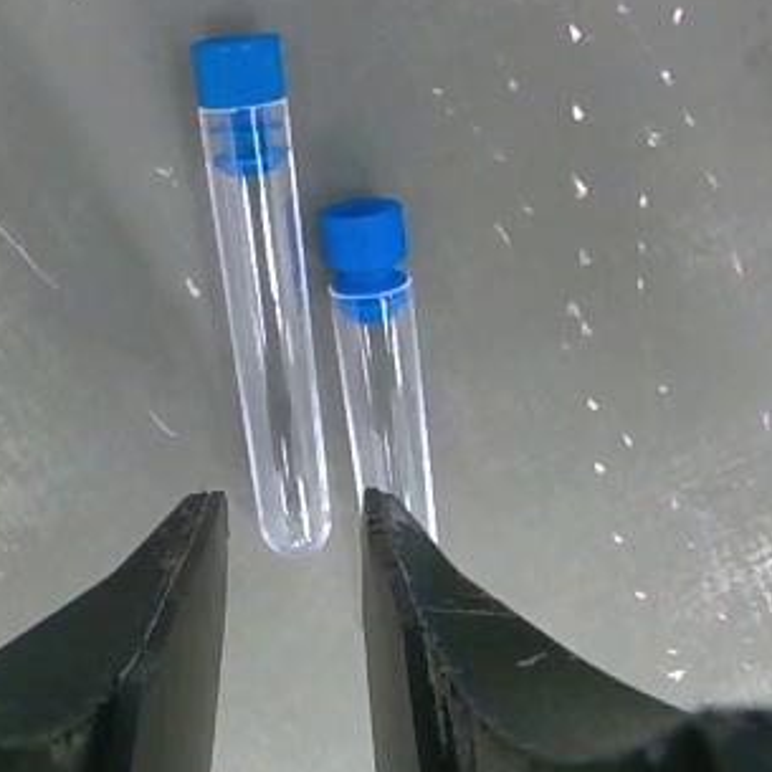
Prompt: What's the actual width across the wider test tube seen at (256, 236)?
Response: 1.3 cm.

Prompt: What's the range from the camera to the blue-capped vial seen at (363, 231)?
Response: 14.7 cm.

Prompt: the depth at the wider test tube seen at (256, 236)?
Response: 15.6 cm.

